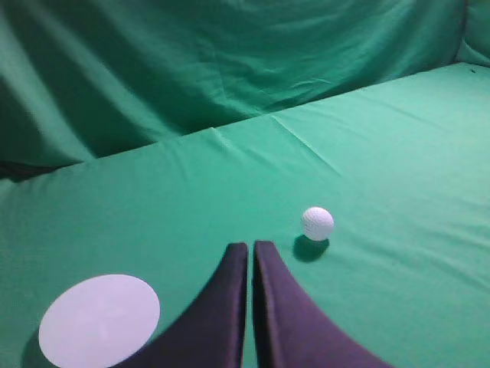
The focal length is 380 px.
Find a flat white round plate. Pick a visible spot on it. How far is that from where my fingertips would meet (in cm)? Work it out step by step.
Where the fingertips would meet: pixel (252, 270), depth ≈ 12.0 cm
Flat white round plate: pixel (100, 319), depth ≈ 39.1 cm
Ahead = object depth - fingertip depth = 39.1 - 12.0 = 27.1 cm
Right of the fingertips ≈ -15.1 cm
Down from the fingertips ≈ 12.1 cm
Distance = √(ahead² + right² + down²) = √(27.1² + (-15.1)² + 12.1²) = 33.3 cm
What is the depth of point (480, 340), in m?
0.330
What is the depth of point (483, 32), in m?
0.880
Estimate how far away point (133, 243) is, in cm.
50.2
